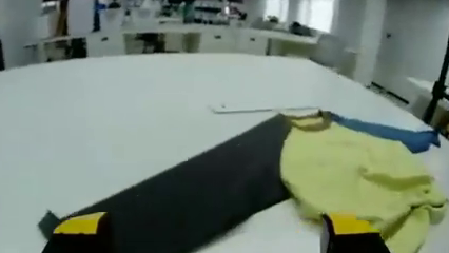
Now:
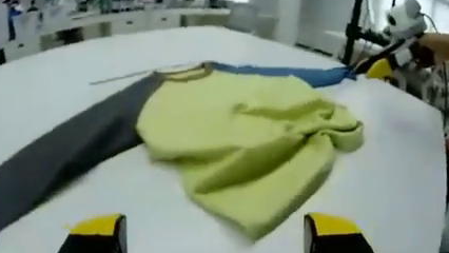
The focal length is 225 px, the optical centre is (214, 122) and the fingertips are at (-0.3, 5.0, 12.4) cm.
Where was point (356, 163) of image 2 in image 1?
[440, 236]
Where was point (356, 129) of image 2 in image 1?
[444, 205]
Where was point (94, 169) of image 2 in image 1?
[249, 219]
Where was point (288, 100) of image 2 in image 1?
[399, 170]
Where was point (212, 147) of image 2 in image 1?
[344, 208]
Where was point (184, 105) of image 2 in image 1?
[317, 161]
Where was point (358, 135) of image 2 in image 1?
[444, 210]
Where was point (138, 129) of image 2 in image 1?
[282, 179]
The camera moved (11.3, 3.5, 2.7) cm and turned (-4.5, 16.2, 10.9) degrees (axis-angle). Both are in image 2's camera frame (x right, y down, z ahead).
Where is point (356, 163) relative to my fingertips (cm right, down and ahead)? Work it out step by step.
Same point in image 1: (440, 236)
Lens distortion: too large to triangulate
Depth ≈ 22.8 cm
Right of the camera ≈ 17.3 cm
Down from the camera ≈ 5.0 cm
From the fingertips = (right, down, depth) − fingertips = (17.3, 5.0, 22.8) − (-0.3, 5.0, 12.4) = (17.6, 0.0, 10.4) cm
If I closed now, would that point be between the fingertips? no
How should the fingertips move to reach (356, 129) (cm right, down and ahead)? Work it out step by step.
Same point in image 1: (444, 205)
Lens distortion: too large to triangulate
Depth ≈ 26.2 cm
Right of the camera ≈ 19.5 cm
Down from the camera ≈ 0.9 cm
From the fingertips = (right, down, depth) − fingertips = (19.5, 0.9, 26.2) − (-0.3, 5.0, 12.4) = (19.8, -4.1, 13.8) cm
If I closed now, would that point be between the fingertips? no
